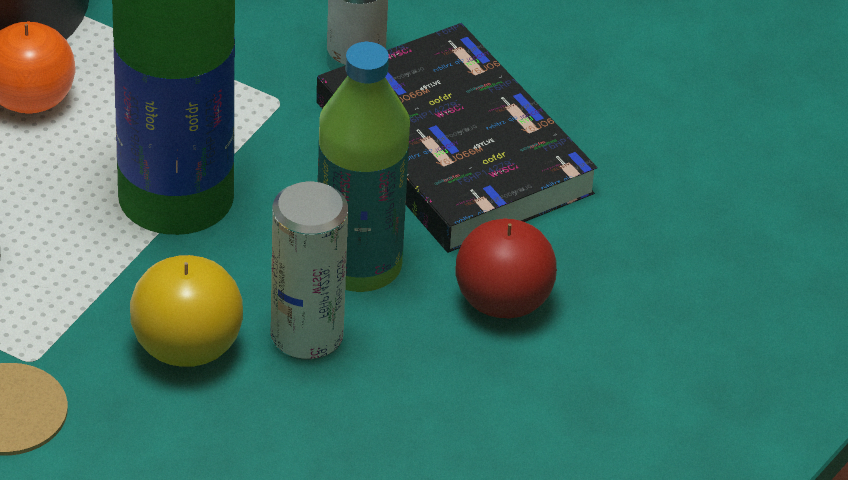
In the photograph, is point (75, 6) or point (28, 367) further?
point (75, 6)

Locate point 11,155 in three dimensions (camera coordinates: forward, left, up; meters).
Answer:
(2.475, 0.317, 0.065)

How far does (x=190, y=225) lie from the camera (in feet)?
7.928

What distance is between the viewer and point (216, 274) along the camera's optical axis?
2.293m

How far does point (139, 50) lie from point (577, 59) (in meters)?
0.433

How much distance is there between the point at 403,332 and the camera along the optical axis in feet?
7.734

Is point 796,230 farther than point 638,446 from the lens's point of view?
Yes

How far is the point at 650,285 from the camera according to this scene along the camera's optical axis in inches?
94.65

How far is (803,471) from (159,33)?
1.806 feet

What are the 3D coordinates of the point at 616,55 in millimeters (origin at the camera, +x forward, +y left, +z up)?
(2592, -155, 148)

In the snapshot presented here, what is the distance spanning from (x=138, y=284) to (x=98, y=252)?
0.113 m

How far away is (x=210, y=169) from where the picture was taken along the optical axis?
93.99 inches

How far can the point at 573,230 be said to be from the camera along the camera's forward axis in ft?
8.016

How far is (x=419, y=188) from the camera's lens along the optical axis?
242.9 cm

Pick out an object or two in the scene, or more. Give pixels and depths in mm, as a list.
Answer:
- book (474, 138): 2472 mm

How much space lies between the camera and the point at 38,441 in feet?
7.412

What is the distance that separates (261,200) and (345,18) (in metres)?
0.168
